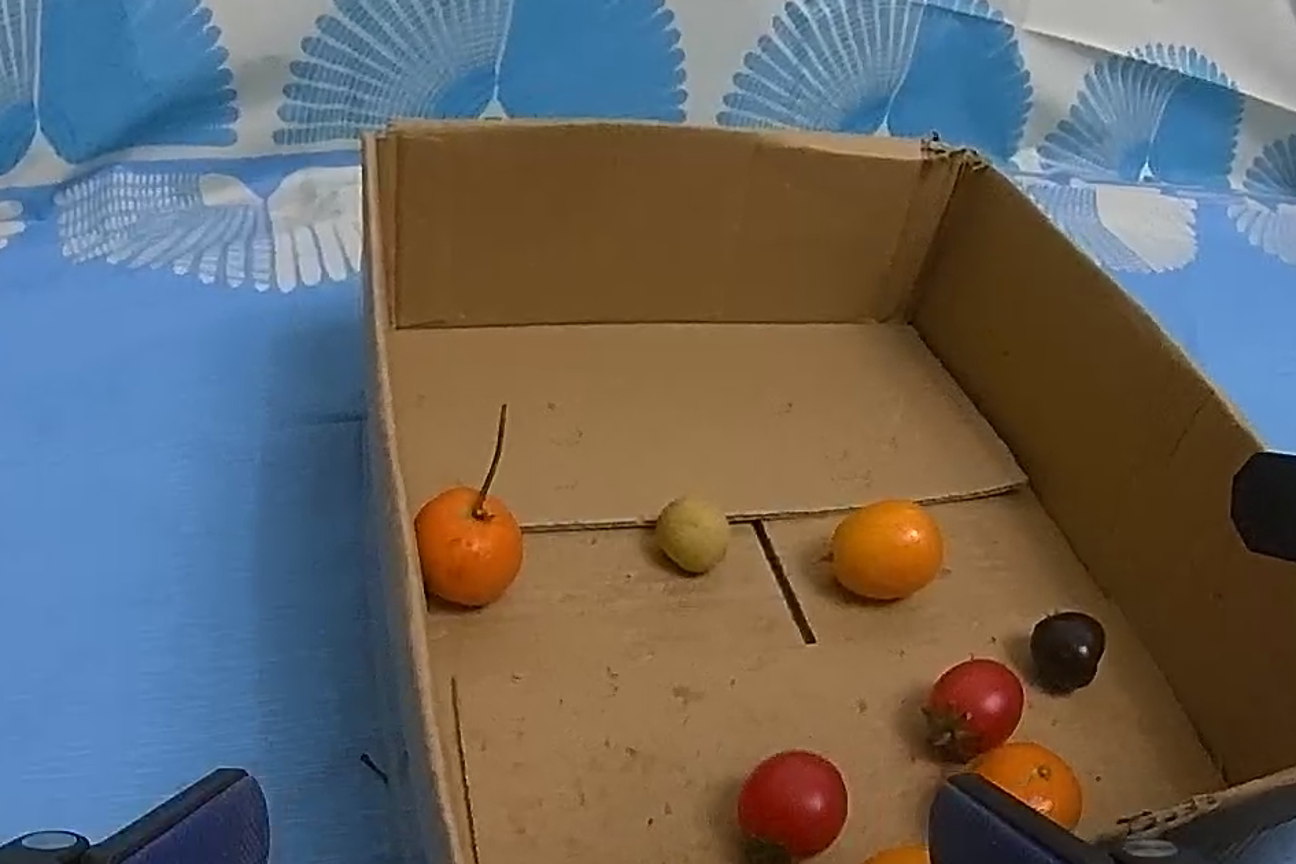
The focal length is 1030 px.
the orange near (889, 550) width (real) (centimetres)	4.1
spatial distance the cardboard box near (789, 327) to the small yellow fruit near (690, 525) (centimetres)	17.2
